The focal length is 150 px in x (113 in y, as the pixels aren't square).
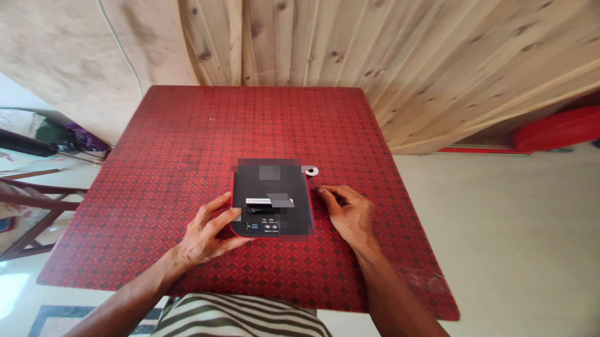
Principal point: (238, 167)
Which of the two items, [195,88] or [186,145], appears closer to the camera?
[186,145]

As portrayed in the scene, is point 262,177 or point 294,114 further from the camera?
point 294,114

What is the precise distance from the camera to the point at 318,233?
298 millimetres

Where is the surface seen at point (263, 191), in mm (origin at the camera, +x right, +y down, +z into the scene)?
(40, 52, 242)

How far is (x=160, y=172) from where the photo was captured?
1.219 feet

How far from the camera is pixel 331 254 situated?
0.929 feet

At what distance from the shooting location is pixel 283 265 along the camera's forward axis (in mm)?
275

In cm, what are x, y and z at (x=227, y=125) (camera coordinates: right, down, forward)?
(-3.1, -16.0, 43.3)

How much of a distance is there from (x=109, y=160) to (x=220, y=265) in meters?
0.418

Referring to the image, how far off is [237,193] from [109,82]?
880 mm

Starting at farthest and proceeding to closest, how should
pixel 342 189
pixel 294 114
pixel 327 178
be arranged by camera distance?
pixel 294 114 → pixel 327 178 → pixel 342 189

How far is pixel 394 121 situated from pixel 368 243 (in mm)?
988

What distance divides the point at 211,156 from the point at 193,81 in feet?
1.649

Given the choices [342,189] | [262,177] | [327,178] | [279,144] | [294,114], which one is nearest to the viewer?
[262,177]

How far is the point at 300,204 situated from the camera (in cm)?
22.2

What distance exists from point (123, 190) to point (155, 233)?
0.155m

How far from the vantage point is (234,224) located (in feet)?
0.712

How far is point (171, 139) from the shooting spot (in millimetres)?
417

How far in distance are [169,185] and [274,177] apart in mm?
248

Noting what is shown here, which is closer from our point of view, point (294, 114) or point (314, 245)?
point (314, 245)

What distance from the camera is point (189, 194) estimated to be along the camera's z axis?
13.42 inches

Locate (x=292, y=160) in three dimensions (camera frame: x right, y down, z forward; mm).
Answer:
(90, -14, 252)

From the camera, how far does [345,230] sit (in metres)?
0.261
